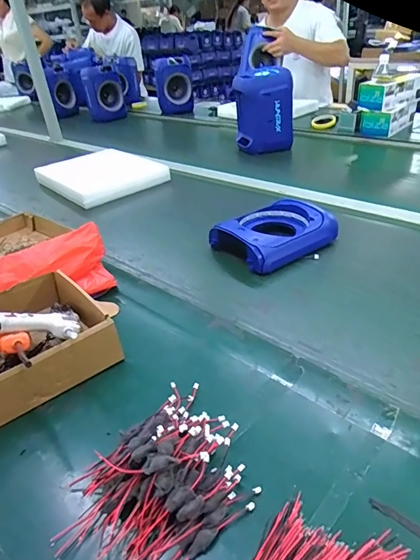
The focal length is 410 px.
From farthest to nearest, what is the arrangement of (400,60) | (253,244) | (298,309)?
(400,60) → (253,244) → (298,309)

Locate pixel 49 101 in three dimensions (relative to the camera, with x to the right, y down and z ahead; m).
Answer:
(-0.559, -0.620, 1.422)

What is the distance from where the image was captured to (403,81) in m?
1.231

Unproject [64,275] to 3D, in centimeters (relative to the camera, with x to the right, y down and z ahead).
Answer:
(-23.0, -0.8, 64.5)

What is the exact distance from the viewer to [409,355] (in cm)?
55.7

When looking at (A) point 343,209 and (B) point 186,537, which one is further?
(A) point 343,209

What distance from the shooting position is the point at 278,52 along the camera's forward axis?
1475mm

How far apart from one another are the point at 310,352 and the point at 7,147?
57.82 inches

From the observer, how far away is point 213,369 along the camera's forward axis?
552 millimetres

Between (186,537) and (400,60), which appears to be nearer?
(186,537)

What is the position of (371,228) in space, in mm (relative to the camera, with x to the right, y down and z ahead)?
(340, -107, 859)

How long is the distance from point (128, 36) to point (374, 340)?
2.129 meters

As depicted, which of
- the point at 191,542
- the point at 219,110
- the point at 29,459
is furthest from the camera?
the point at 219,110

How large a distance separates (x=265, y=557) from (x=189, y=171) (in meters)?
0.955

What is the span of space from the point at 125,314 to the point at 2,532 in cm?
34.1

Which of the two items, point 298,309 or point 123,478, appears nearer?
point 123,478

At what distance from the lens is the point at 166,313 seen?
674 millimetres

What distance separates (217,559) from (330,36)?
1.718m

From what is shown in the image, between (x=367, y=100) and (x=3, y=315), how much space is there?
1202 mm

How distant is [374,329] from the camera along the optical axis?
60.6 cm

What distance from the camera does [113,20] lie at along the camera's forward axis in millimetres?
2003

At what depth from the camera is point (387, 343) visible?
0.581 metres

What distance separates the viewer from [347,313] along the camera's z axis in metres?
0.644
